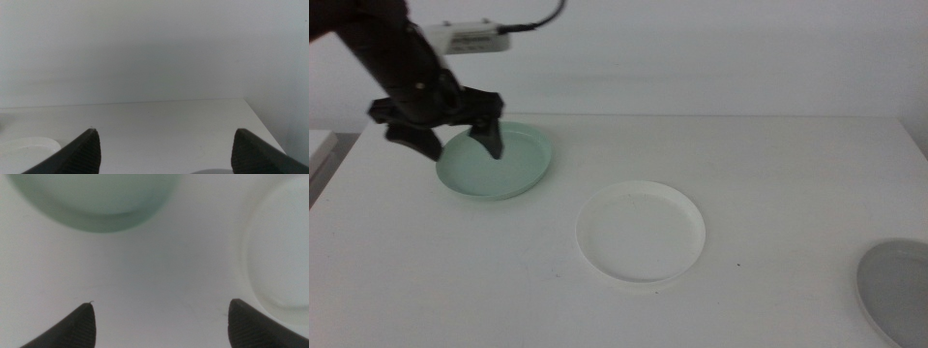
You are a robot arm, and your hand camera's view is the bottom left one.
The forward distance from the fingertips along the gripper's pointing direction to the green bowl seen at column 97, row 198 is 154 millimeters.
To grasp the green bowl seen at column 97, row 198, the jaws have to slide left.
